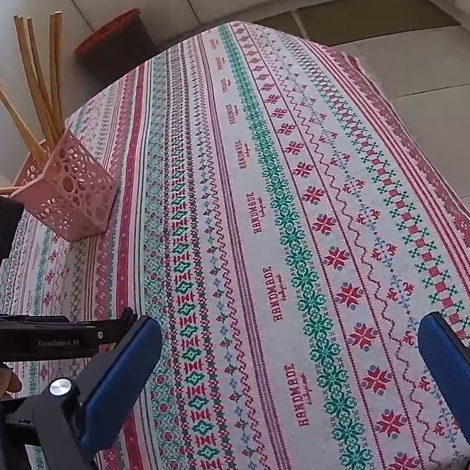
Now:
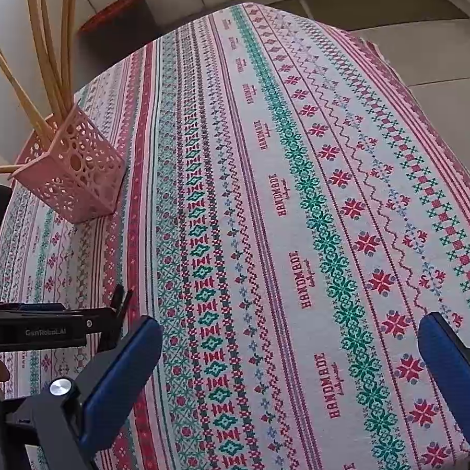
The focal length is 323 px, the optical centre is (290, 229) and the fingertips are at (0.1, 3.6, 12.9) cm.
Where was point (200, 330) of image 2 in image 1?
[181, 341]
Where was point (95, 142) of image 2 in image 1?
[87, 165]
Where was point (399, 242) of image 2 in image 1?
[368, 256]
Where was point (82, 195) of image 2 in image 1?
[75, 215]
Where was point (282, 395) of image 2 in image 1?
[254, 403]
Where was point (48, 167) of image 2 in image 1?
[43, 189]
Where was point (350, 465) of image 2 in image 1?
out of view
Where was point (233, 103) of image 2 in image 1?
[217, 123]
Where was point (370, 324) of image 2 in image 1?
[338, 336]
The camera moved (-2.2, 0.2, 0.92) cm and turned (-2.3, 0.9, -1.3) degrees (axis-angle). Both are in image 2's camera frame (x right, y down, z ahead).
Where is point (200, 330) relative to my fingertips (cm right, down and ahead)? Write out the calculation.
Same point in image 1: (181, 341)
Lens distortion: too large to triangulate
Depth by eye ≈ 20.0 cm
Right of the camera ≈ -5.9 cm
Down from the camera ≈ 6.6 cm
Offset = (right, down, depth) − fingertips = (-5.9, 6.6, 20.0) − (0.1, 3.6, 12.9) = (-6.0, 3.0, 7.1) cm
Would the fingertips close on that exact spot? no
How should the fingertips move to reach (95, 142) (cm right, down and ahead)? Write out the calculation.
Same point in image 1: (87, 165)
Lens distortion: too large to triangulate
Depth by eye ≈ 25.9 cm
Right of the camera ≈ -18.6 cm
Down from the camera ≈ -8.3 cm
Offset = (right, down, depth) − fingertips = (-18.6, -8.3, 25.9) − (0.1, 3.6, 12.9) = (-18.7, -11.9, 13.0) cm
Would the fingertips close on that exact spot? no
